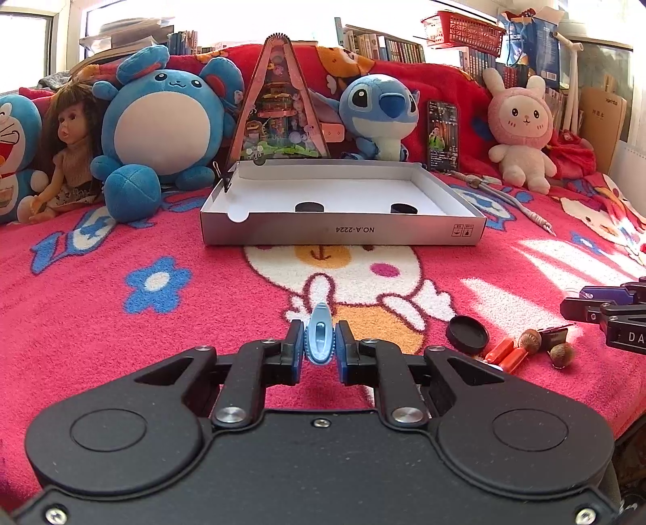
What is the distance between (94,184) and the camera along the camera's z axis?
0.374m

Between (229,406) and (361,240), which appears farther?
(361,240)

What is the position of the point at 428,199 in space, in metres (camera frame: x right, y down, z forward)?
(0.159, -0.081, 0.422)

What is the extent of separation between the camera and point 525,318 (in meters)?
0.210

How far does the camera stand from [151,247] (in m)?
0.271

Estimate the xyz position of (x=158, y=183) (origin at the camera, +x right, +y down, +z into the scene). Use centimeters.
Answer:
(-20.8, -9.0, 33.9)

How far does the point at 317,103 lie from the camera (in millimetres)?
496

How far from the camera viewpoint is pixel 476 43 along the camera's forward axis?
534 millimetres

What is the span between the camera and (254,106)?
0.419m

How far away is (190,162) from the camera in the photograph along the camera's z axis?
40.9 centimetres

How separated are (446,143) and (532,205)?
22.9cm

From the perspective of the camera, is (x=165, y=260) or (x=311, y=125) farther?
(x=311, y=125)

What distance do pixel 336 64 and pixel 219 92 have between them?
235 millimetres

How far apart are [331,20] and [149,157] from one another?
1.507 feet

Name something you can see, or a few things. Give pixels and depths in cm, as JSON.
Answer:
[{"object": "shallow white cardboard box", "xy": [343, 236], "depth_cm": 28.8}, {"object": "phone", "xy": [443, 135], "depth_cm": 57.5}, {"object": "triangular toy house", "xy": [279, 109], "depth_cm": 44.1}]

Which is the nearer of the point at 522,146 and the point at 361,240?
the point at 361,240

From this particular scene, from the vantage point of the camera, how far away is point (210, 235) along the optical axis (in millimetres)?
274

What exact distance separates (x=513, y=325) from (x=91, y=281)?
36.9cm
